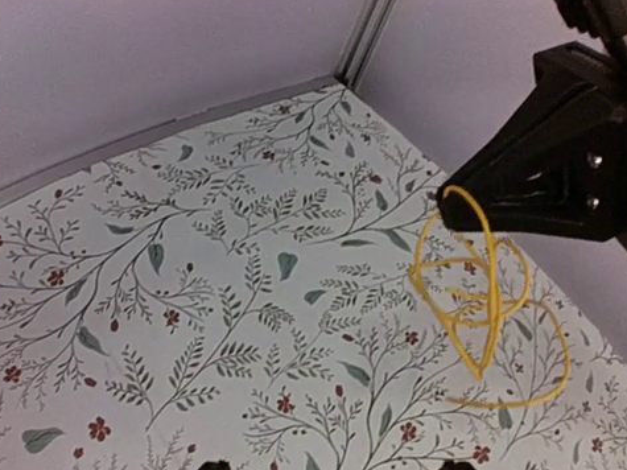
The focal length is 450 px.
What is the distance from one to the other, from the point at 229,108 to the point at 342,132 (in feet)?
0.475

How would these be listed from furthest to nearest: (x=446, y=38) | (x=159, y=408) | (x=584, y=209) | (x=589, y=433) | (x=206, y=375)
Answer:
1. (x=446, y=38)
2. (x=589, y=433)
3. (x=206, y=375)
4. (x=159, y=408)
5. (x=584, y=209)

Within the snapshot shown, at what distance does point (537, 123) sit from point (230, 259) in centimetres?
29.6

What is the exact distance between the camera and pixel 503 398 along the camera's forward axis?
387mm

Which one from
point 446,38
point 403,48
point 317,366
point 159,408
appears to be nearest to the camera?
point 159,408

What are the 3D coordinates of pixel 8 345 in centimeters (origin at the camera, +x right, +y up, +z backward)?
(-23.8, -8.2, -28.8)

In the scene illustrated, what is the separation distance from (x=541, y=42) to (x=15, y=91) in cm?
56.1

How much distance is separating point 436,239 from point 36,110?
1.429 ft

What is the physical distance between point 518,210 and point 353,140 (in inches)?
15.76

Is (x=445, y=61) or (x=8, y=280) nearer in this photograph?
(x=8, y=280)

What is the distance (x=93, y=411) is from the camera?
0.927 feet

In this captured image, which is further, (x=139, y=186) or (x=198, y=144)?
(x=198, y=144)

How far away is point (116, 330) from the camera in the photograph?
32.6 centimetres

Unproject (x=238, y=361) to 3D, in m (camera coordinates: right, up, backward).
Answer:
(-0.060, -0.099, -0.341)

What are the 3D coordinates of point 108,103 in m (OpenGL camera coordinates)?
(-0.210, 0.136, -0.418)

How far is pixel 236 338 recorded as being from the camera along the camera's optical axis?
13.92 inches

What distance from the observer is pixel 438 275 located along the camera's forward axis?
45.9cm

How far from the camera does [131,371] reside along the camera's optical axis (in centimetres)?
31.1

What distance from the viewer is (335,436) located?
0.325 meters

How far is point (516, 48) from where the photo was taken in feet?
1.594

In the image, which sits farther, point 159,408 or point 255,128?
point 255,128

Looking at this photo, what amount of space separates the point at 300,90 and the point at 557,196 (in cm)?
49.6

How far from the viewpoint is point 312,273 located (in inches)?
16.31
